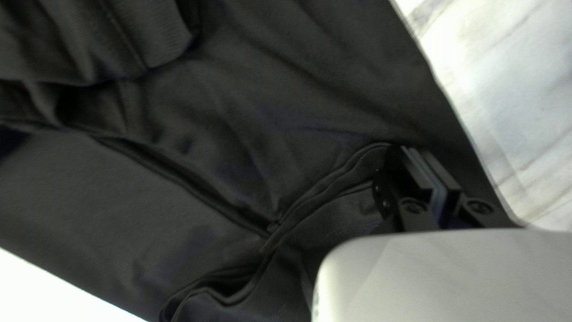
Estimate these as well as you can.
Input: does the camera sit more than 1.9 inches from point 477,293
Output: Yes.
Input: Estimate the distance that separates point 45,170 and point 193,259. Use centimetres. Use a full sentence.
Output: From point 45,170 to point 193,259 it is 9.8 centimetres.
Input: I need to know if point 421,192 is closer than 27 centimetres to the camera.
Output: Yes.
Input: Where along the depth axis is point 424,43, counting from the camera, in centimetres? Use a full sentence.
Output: Relative to the camera, point 424,43 sits at a depth of 15.3 centimetres.
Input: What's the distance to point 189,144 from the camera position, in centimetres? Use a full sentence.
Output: The distance from the camera to point 189,144 is 15.8 centimetres.
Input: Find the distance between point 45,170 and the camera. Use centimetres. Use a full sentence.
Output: Along the camera's viewing axis, point 45,170 is 16.3 centimetres out.
